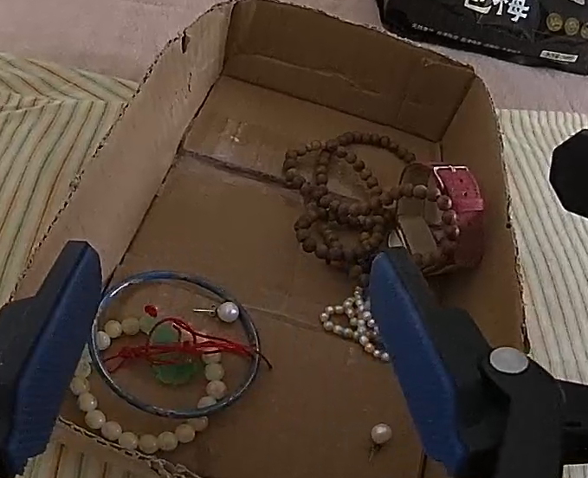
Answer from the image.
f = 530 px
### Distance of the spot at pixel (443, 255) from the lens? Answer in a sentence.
Measured from the camera, the spot at pixel (443, 255) is 9.1 inches away.

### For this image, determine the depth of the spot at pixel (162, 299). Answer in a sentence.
From where the picture was taken, the spot at pixel (162, 299) is about 9.0 inches away.

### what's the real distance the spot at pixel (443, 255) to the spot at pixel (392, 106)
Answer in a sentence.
Going straight from the spot at pixel (443, 255) to the spot at pixel (392, 106) covers 5.3 inches.

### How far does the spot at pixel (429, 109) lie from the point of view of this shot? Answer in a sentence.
From where the picture was taken, the spot at pixel (429, 109) is about 12.7 inches away.

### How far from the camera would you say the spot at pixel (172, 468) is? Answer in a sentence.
The spot at pixel (172, 468) has a depth from the camera of 5.4 inches.

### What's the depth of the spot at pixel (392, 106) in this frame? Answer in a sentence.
The distance from the camera to the spot at pixel (392, 106) is 12.9 inches.

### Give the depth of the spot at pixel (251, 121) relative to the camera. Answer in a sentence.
The estimated depth of the spot at pixel (251, 121) from the camera is 12.2 inches.

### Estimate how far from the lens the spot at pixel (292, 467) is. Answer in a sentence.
The distance from the camera to the spot at pixel (292, 467) comes out to 7.9 inches.

